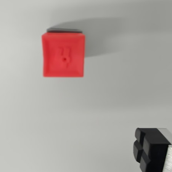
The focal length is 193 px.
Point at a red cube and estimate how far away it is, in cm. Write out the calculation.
Location: (63, 55)
Endpoints: (42, 52), (84, 53)
Size in pixels = sqrt((84 - 42)^2 + (53 - 52)^2) = 42 px
Real size: about 5.3 cm
Depth = focal length * real size / size in pixels = 193 * 5.3 / 42 = 24.4 cm
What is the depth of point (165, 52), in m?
0.350
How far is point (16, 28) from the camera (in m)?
0.340
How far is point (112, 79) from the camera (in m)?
0.365
